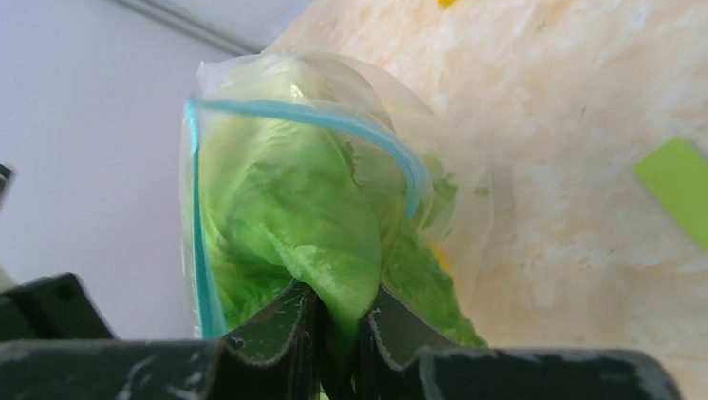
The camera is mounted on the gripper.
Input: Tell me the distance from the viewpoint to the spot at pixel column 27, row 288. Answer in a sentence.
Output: The distance from the camera to the spot at pixel column 27, row 288 is 6.1 inches.
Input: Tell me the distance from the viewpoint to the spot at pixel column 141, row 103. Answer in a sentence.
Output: The distance from the camera to the spot at pixel column 141, row 103 is 27.5 inches.
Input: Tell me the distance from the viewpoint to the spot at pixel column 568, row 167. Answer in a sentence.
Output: The distance from the camera to the spot at pixel column 568, row 167 is 10.1 inches.
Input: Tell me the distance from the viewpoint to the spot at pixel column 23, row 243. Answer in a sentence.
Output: The distance from the camera to the spot at pixel column 23, row 243 is 22.4 inches.
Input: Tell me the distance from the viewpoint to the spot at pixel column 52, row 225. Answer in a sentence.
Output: The distance from the camera to the spot at pixel column 52, row 225 is 23.4 inches.
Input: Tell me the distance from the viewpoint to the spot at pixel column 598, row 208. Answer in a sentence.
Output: The distance from the camera to the spot at pixel column 598, row 208 is 9.3 inches.
